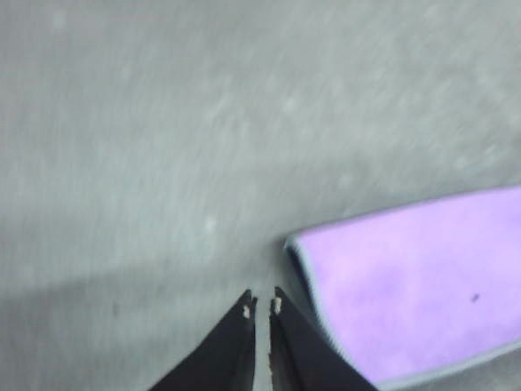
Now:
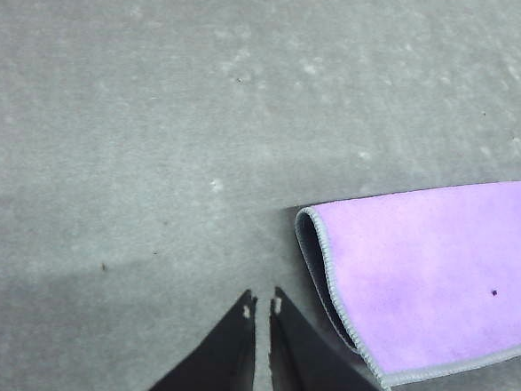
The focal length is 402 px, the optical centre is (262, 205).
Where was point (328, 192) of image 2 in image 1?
[313, 219]
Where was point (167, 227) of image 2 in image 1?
[168, 265]
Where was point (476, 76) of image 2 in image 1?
[447, 92]
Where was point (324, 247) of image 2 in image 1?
[309, 272]
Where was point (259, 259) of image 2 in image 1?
[253, 288]
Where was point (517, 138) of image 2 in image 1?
[491, 146]
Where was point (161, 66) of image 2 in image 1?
[152, 120]
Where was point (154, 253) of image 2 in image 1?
[158, 288]
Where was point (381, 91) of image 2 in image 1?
[356, 118]
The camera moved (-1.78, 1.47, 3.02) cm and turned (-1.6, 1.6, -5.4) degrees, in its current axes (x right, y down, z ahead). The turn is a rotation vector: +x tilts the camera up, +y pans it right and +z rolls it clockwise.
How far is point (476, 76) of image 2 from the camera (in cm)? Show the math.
Same point in image 1: (447, 92)
Lens distortion: small
Corrected for the turn = (447, 92) rotated by (1.6, -1.6, 5.4) degrees = (445, 99)
Disparity in x = 445 - 476 = -31 px
Pixels from centre = 445 - 262 = 183 px
Depth = (focal length * move right - pixels from centre * move ahead) / disparity = (402 * (-1.78) - 183 * 3.02) / (-31) = (-715.56 - 552.66) / (-31) = -1268.22 / (-31) = 40.9 cm
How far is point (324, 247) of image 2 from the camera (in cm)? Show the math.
Same point in image 1: (309, 272)
Lens distortion: small
Corrected for the turn = (309, 272) rotated by (1.6, -1.6, 5.4) degrees = (292, 264)
Disparity in x = 292 - 324 = -32 px
Pixels from centre = 292 - 262 = 30 px
Depth = (focal length * move right - pixels from centre * move ahead) / disparity = (402 * (-1.78) - 30 * 3.02) / (-32) = (-715.56 - 90.6) / (-32) = -806.16 / (-32) = 25.2 cm
